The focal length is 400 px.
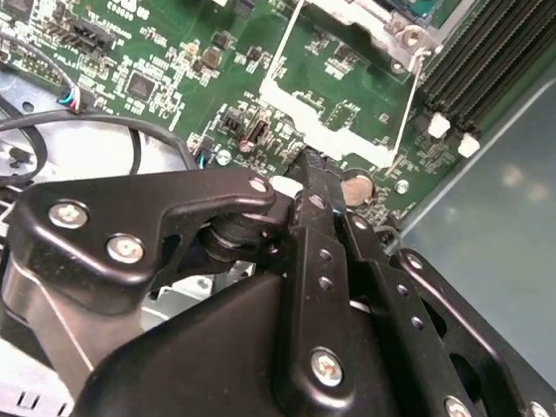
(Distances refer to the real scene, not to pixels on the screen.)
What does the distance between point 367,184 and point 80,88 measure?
15.3cm

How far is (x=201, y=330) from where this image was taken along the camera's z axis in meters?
0.07

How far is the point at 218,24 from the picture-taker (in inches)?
6.83

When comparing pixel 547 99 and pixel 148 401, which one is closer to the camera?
pixel 148 401

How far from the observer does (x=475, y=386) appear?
9.5 cm

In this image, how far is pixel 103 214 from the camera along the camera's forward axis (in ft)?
0.24

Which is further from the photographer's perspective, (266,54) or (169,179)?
(266,54)

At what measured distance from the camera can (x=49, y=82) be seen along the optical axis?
0.19 meters

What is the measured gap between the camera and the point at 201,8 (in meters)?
0.17

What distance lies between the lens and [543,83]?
0.18m

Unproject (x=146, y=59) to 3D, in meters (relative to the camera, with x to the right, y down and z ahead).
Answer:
(-0.061, -0.070, 0.182)

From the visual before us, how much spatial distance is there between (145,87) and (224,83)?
38mm

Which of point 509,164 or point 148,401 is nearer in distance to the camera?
point 148,401

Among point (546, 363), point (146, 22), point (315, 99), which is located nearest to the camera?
point (546, 363)

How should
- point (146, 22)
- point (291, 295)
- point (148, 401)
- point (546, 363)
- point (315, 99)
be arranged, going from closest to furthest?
1. point (148, 401)
2. point (291, 295)
3. point (546, 363)
4. point (146, 22)
5. point (315, 99)

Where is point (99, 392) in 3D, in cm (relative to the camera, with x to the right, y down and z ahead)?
(-2.3, 2.4, 5.1)

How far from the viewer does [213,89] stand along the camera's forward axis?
190mm

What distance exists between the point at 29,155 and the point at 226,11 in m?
0.14

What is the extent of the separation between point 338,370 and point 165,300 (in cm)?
10.6

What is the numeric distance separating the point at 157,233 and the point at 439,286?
0.261 ft

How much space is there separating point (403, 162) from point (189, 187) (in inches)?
5.91

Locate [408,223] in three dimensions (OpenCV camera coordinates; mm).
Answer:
(77, 9, 231)

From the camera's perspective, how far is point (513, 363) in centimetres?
9.3
